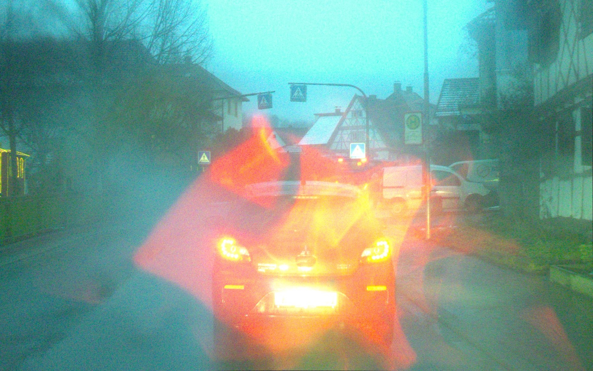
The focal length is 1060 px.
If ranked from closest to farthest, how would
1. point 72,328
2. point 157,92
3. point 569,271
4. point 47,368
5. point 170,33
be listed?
point 47,368 < point 72,328 < point 569,271 < point 170,33 < point 157,92

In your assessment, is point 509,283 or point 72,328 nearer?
point 72,328

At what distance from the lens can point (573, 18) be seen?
19451 millimetres

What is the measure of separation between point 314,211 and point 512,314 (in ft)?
11.7

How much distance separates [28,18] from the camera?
79.8ft

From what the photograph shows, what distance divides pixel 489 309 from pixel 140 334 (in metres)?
3.86

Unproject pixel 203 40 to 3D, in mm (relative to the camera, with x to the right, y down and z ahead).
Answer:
(-3372, -5180, 39196)

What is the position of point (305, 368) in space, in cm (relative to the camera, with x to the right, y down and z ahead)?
(9, 149, 849)

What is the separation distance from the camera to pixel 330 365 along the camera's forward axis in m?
8.47

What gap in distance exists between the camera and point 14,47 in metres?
27.4

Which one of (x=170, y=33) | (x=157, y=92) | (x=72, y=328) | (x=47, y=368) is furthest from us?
(x=157, y=92)

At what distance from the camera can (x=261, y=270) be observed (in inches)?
341

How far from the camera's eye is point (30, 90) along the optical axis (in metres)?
27.2

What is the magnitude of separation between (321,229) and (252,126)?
63570 mm

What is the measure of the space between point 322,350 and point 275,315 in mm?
478

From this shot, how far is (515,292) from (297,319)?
17.3 feet

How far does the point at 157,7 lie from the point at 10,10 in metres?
15.2

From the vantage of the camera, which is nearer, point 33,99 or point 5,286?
point 5,286

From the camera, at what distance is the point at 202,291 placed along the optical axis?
856cm

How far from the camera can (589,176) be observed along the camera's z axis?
716 inches

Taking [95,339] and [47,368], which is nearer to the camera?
[47,368]

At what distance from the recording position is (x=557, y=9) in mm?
20998

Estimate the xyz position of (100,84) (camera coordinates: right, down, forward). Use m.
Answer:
(-6.96, -3.48, 38.05)
